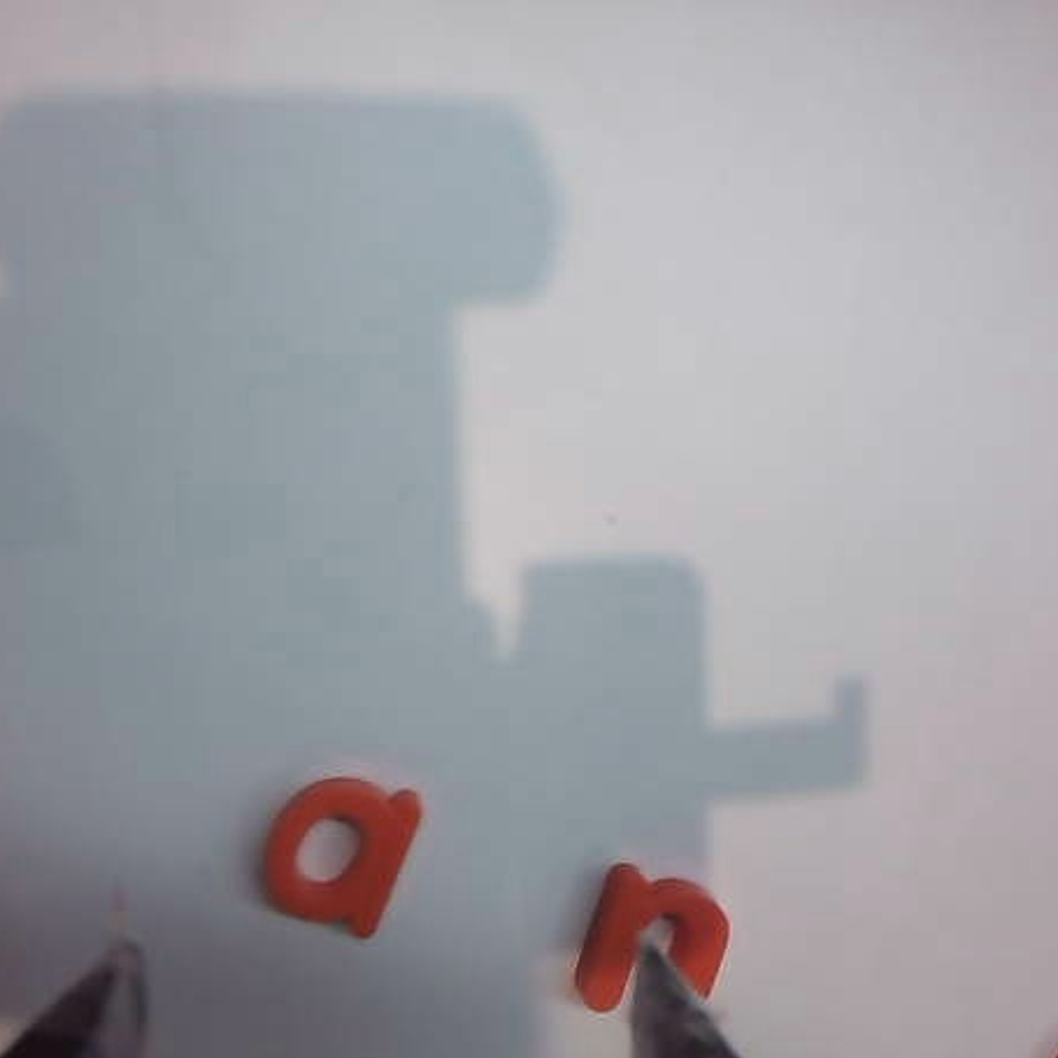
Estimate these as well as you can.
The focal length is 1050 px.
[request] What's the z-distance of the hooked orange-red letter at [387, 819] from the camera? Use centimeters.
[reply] Estimated at 16.8 centimeters.
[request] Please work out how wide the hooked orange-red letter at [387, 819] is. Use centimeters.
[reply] Approximately 2.1 centimeters.
